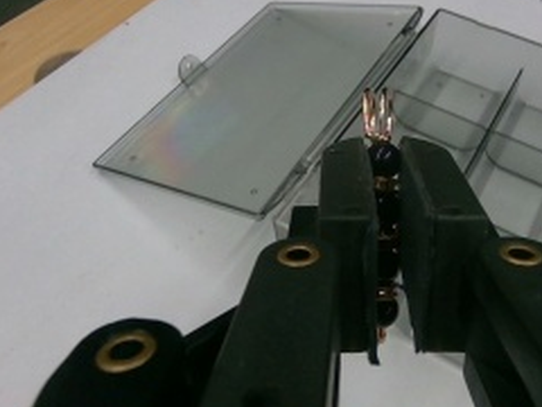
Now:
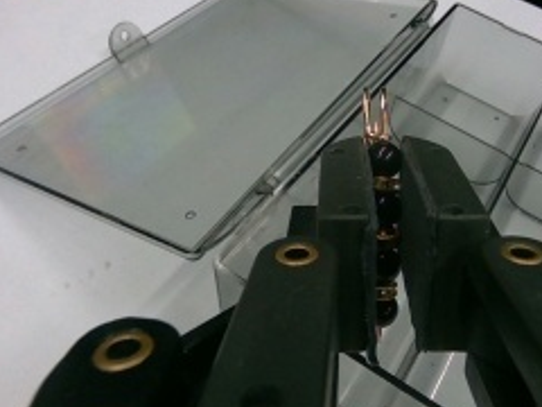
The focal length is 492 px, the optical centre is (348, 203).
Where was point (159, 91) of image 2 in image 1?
[219, 105]
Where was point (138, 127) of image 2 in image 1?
[208, 134]
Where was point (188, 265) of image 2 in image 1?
[257, 224]
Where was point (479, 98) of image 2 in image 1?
[468, 80]
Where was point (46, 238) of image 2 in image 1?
[159, 217]
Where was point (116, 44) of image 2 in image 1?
[183, 72]
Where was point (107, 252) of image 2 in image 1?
[200, 223]
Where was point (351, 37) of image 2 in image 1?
[359, 43]
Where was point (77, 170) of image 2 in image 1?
[172, 169]
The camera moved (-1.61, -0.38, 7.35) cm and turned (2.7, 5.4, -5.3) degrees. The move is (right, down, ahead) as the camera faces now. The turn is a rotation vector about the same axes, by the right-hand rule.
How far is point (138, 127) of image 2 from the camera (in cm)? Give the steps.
Match in image 1: (208, 134)
Lens distortion: small
Corrected for the turn = (208, 134) rotated by (-2.7, -5.4, 5.3) degrees = (164, 141)
Shift in x = 164 − 138 = 26 px
Pixels from centre = 164 − 348 = -184 px
Depth = (focal length × move right − pixels from centre × move ahead) ÷ shift = (492 × (-1.61) − (-184) × 7.35) ÷ 26 = (-792.12 − (-1352.4)) ÷ 26 = 560.28 ÷ 26 = 21.5 cm
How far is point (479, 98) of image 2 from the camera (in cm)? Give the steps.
Match in image 1: (468, 80)
Lens distortion: small
Corrected for the turn = (468, 80) rotated by (-2.7, -5.4, 5.3) degrees = (428, 116)
Shift in x = 428 − 479 = -51 px
Pixels from centre = 428 − 348 = 80 px
Depth = (focal length × move right − pixels from centre × move ahead) ÷ shift = (492 × (-1.61) − 80 × 7.35) ÷ (-51) = (-792.12 − 588) ÷ (-51) = -1380.12 ÷ (-51) = 27.1 cm
